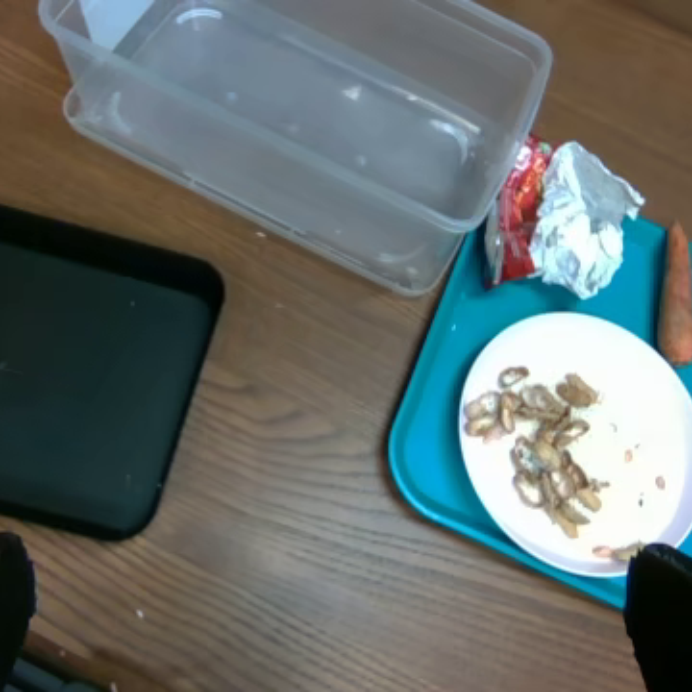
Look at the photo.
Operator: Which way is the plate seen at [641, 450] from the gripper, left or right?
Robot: From what I can see, right.
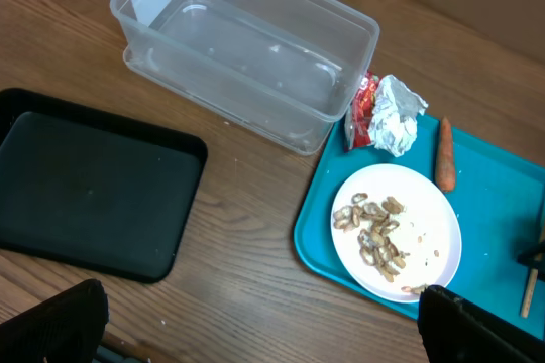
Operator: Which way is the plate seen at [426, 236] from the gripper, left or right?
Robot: From what I can see, right.
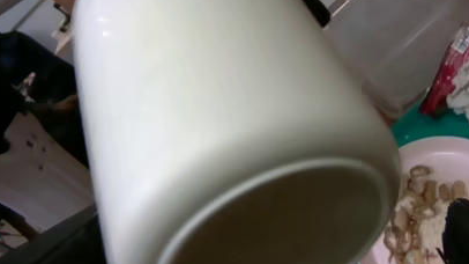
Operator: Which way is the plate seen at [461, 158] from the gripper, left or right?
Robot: From what I can see, right.
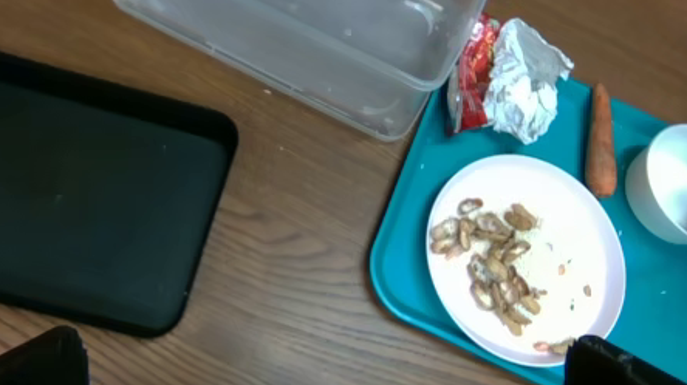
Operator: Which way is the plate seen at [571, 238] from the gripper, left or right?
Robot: From what I can see, right.
